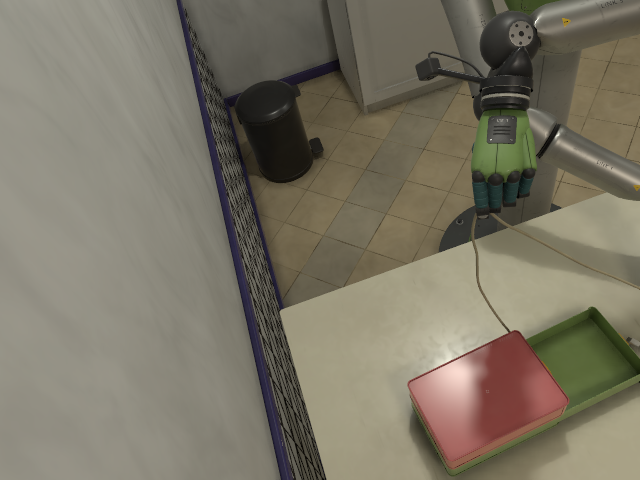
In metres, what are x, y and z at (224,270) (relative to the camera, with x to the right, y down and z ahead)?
(-0.202, 0.065, 1.183)

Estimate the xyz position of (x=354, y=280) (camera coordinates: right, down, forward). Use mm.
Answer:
(128, 150, 2076)

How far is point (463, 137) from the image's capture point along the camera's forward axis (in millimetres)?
2393

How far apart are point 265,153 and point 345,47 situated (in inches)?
24.55

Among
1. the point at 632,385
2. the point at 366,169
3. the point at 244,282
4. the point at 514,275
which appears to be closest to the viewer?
the point at 632,385

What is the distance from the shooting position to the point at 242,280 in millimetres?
1294

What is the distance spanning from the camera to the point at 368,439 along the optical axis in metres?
1.013

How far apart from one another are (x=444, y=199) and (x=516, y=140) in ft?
5.095

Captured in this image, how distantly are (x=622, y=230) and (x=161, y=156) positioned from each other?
0.931 metres

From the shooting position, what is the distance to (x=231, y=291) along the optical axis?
46.44 inches

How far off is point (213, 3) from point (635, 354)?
2158mm

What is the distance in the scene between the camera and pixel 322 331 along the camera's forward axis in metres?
1.161

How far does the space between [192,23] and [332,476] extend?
2105 mm

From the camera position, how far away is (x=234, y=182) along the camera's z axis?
6.406 ft

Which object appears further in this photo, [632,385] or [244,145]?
[244,145]

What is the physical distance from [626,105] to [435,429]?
1978 millimetres

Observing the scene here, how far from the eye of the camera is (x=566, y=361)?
1.021m

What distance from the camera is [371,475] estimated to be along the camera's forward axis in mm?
975

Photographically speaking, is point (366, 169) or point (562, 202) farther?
point (366, 169)

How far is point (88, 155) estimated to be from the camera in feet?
1.994

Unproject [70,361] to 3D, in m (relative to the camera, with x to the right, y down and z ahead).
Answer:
(-0.187, 0.091, 0.418)

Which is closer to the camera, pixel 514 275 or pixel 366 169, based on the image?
pixel 514 275

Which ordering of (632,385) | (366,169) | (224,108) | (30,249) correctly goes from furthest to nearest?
1. (224,108)
2. (366,169)
3. (632,385)
4. (30,249)
